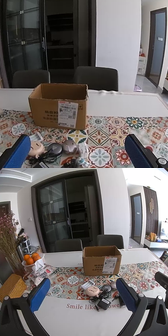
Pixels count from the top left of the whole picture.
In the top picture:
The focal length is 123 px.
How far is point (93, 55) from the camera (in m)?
1.529
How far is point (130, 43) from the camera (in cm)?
139.4
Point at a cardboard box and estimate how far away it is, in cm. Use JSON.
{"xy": [59, 105], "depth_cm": 46.3}
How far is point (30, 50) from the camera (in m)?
1.680
